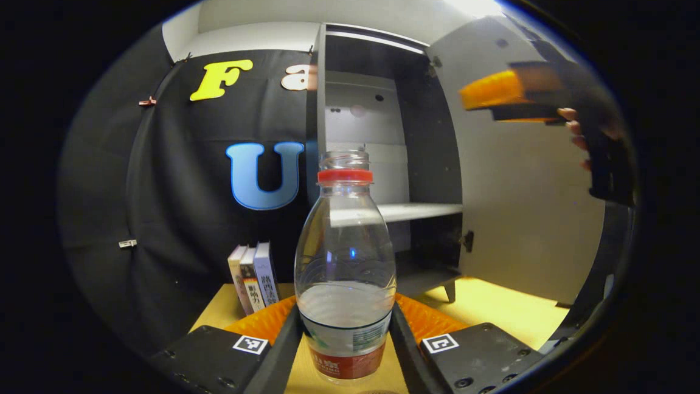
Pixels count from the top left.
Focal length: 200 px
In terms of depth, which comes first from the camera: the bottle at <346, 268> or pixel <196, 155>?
the bottle at <346, 268>

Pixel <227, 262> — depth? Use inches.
~24.4 in

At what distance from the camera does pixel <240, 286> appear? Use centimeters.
~34.7 cm

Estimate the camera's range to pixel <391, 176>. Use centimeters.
~68.2 cm

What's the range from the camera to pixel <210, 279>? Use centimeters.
~57.7 cm

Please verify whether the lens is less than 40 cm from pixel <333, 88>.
no

